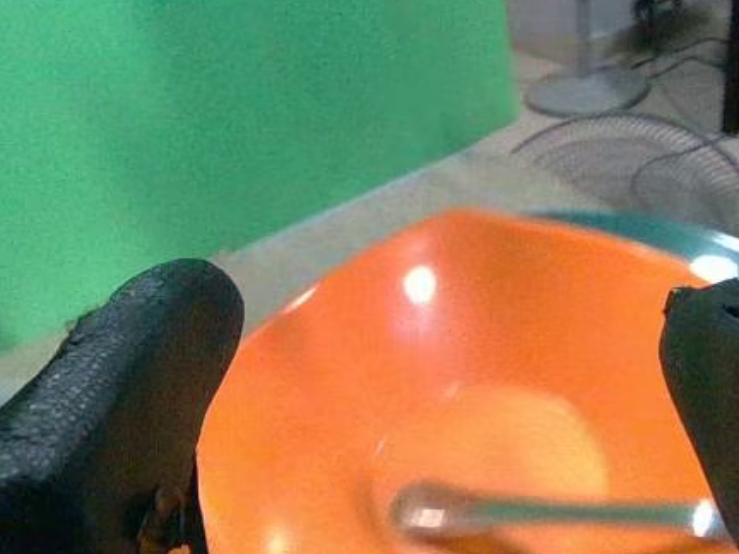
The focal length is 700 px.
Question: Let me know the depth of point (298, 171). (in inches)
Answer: Point (298, 171) sits about 18 inches away.

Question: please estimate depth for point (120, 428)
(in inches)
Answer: 3 inches.

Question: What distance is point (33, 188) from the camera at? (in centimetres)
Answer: About 38 centimetres from the camera.

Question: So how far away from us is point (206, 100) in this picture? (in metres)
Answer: Close to 0.40 metres.

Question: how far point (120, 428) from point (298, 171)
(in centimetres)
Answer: Around 39 centimetres.

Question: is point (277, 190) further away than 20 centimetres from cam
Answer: yes

